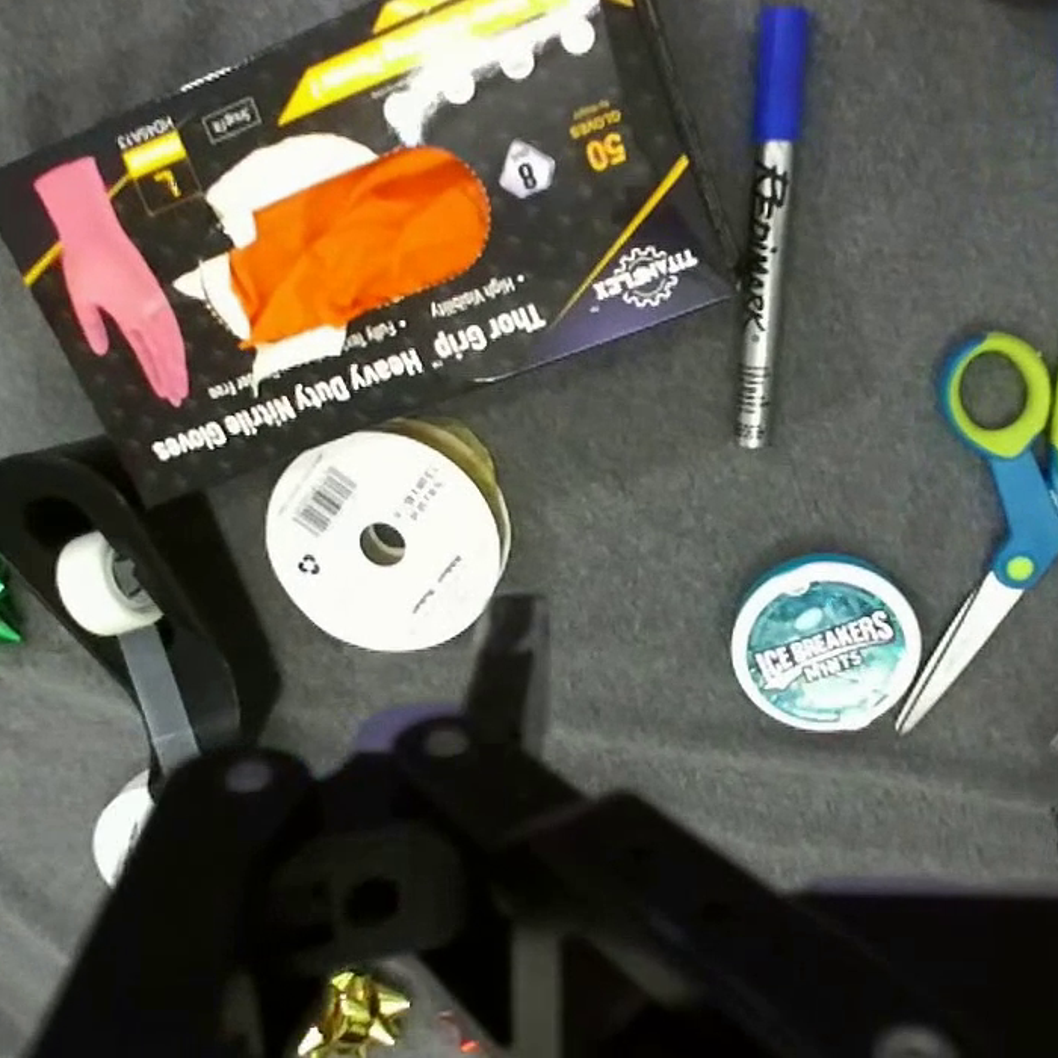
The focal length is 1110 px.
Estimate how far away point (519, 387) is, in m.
0.456
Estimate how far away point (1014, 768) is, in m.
0.505
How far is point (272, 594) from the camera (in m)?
0.502
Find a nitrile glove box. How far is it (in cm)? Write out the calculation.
Position in the image: (402, 213)
Endpoints: (54, 330), (679, 104)
Size in the image = √((679 − 54)² + (330 − 104)²) = 665 px
Physical size ≈ 23.9 cm
Depth = focal length × physical size / size in the image = 1110 × 23.9 / 665 = 39.9 cm
